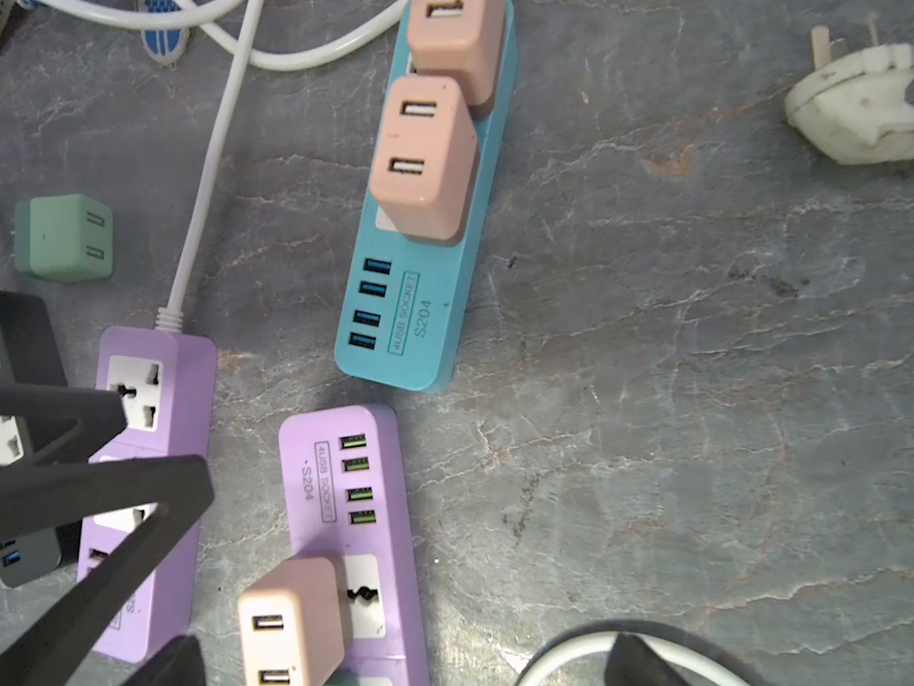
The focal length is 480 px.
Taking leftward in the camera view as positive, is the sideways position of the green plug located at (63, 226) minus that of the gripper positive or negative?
positive

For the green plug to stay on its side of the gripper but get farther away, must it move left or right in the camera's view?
left

